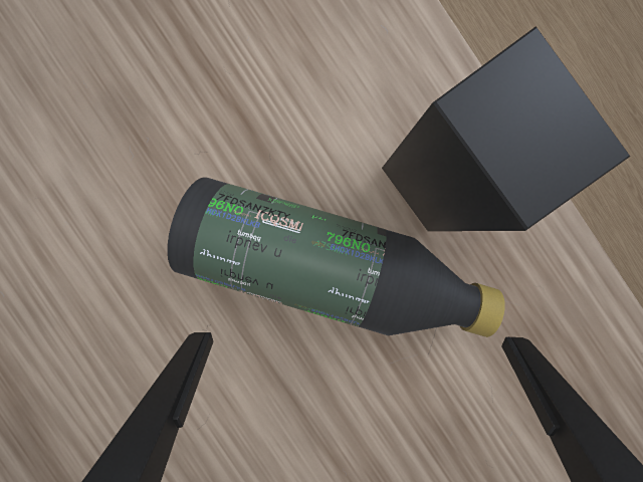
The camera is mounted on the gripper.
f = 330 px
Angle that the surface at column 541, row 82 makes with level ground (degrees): 0°
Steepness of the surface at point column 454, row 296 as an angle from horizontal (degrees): 29°
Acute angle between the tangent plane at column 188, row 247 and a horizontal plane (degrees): 18°
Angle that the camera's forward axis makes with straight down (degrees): 2°
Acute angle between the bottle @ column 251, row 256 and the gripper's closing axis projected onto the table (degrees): 16°
